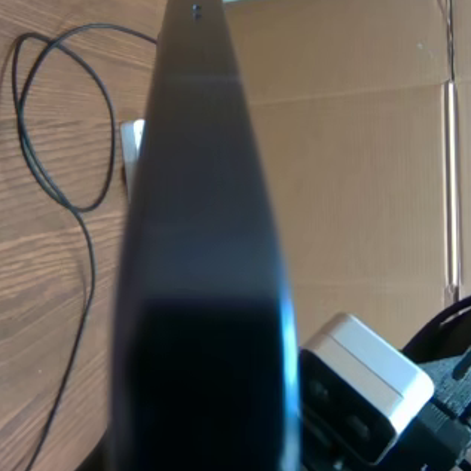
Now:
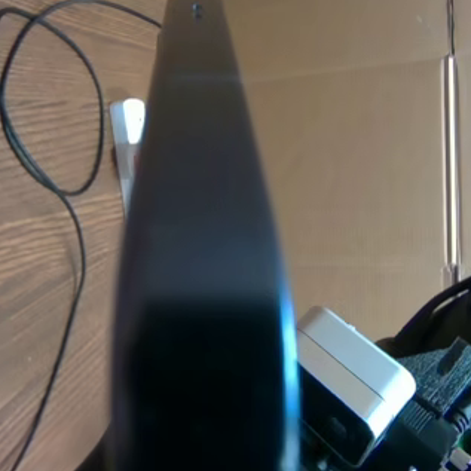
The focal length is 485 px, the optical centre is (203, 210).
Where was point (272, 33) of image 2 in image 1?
[277, 57]
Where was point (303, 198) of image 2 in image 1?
[307, 218]
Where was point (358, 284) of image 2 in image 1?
[360, 303]
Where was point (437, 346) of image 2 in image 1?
moved
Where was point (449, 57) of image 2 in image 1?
[449, 82]
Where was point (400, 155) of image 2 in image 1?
[401, 177]
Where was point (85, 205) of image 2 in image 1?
[96, 221]
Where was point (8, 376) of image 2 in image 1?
[19, 387]
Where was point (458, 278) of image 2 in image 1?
[459, 297]
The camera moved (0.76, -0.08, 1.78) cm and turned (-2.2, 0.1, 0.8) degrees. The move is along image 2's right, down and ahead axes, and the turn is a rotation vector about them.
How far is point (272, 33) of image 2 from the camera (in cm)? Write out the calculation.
Same point in image 1: (277, 57)
Lens distortion: small
Corrected for the turn = (277, 57) rotated by (2.2, -0.1, -0.8) degrees = (275, 35)
Parallax in x = 275 - 272 = 3 px, too small to triangulate
Estimated depth ≈ 95.2 cm
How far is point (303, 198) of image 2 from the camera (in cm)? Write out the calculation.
Same point in image 1: (307, 218)
Lens distortion: small
Corrected for the turn = (307, 218) rotated by (2.2, -0.1, -0.8) degrees = (306, 198)
Parallax in x = 306 - 303 = 3 px, too small to triangulate
Estimated depth ≈ 98.0 cm
